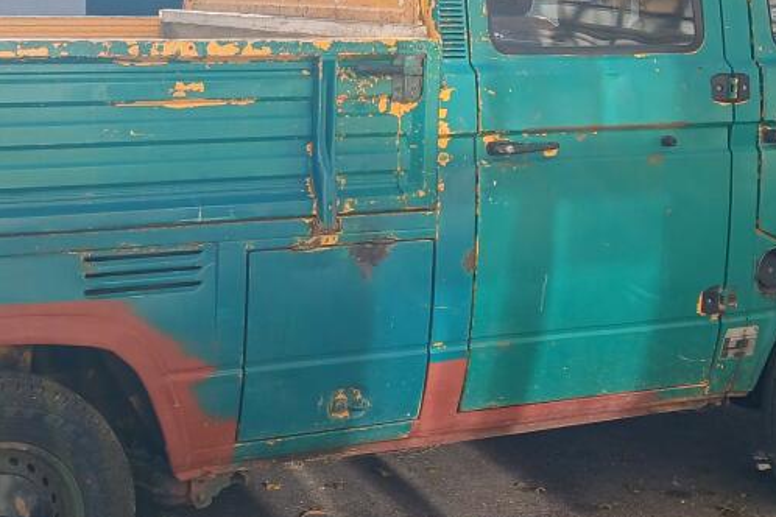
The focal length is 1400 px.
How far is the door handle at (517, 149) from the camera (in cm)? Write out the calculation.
Edge pixels: (485, 148), (559, 148)
Physical size ≈ 17.4 cm
Size in pixels = 559 - 485 = 74 px
Distance from the camera = focal length × physical size / size in pixels = 1400 × 17.4 / 74 = 329.2 cm
